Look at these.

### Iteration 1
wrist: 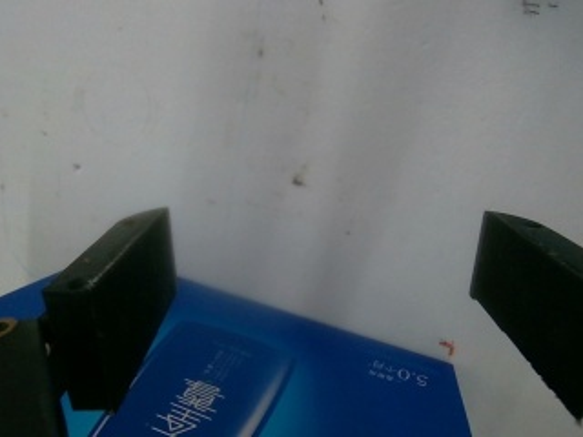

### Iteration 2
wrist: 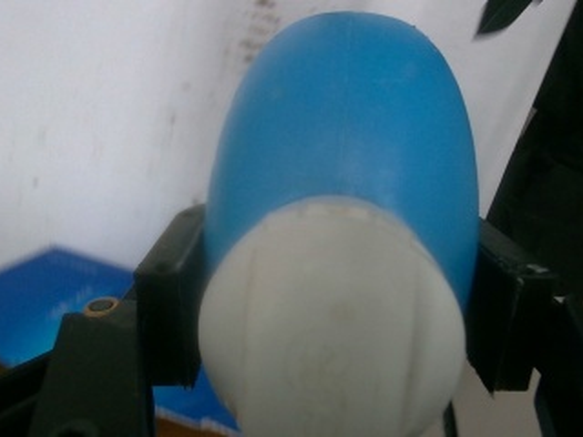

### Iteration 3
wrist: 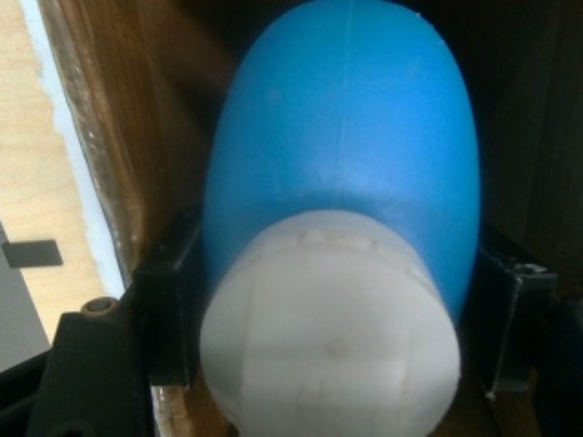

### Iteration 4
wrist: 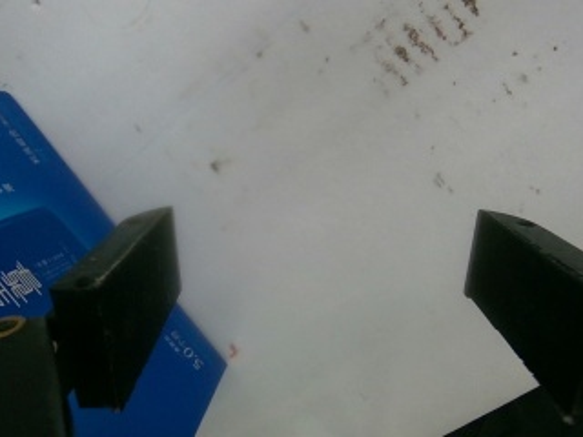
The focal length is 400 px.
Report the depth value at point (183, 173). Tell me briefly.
Estimated at 26 centimetres.
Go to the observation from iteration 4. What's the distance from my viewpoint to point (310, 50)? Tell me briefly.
About 24 centimetres from the camera.
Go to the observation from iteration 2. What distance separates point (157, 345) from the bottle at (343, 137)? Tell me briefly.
5 centimetres or so.
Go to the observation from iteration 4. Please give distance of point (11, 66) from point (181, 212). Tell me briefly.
Best guess: 15 centimetres.
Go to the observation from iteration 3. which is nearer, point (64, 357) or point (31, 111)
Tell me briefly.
Looks like point (64, 357).
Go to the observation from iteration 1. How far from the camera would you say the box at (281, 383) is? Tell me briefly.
19 centimetres or so.
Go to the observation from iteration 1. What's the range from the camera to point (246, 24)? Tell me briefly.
The depth is 22 centimetres.
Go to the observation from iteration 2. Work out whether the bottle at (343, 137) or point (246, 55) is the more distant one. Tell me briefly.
The more distant is point (246, 55).
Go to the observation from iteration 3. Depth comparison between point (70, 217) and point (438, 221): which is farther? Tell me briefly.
It's point (70, 217).
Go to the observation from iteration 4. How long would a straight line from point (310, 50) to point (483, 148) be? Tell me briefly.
About 12 centimetres apart.
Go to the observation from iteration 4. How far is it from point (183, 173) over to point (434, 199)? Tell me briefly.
My estimate is 16 centimetres.
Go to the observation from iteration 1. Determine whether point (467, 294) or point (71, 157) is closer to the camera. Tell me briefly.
That would be point (467, 294).
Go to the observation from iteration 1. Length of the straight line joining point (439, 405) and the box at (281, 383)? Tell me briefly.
They're about 8 centimetres apart.
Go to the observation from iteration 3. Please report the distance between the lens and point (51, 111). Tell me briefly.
It's roughly 26 centimetres from the lens.
